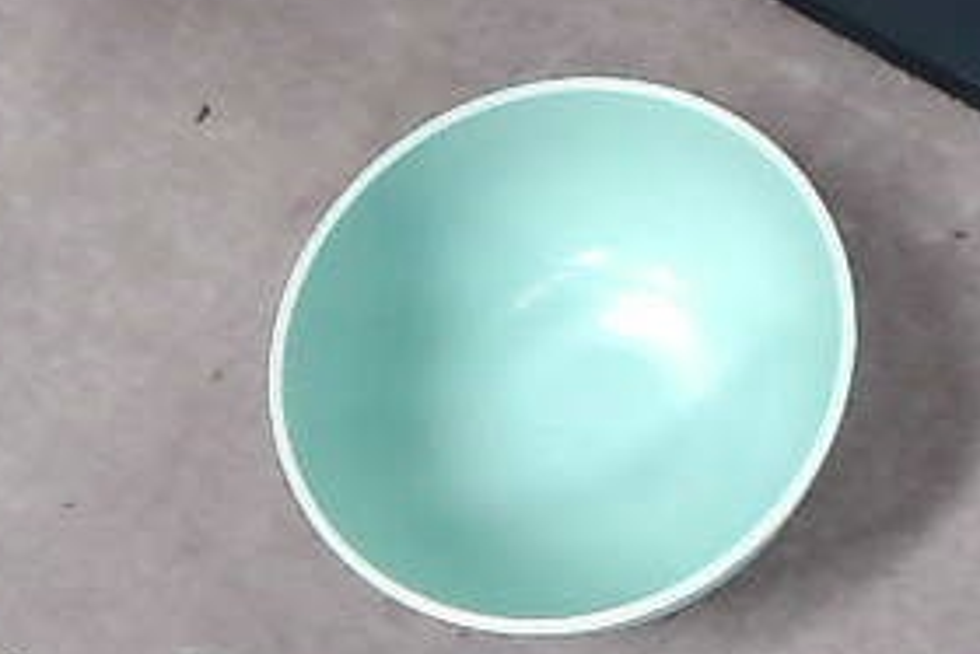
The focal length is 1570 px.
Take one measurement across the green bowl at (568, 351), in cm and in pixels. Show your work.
Actual size ~ 11.8 cm
Edge pixels: (431, 618), (692, 96)
Size in pixels = sqrt((692 - 431)**2 + (618 - 96)**2) = 584 px
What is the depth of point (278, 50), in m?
0.43
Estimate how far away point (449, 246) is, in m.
0.36
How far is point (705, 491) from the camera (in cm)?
34.5
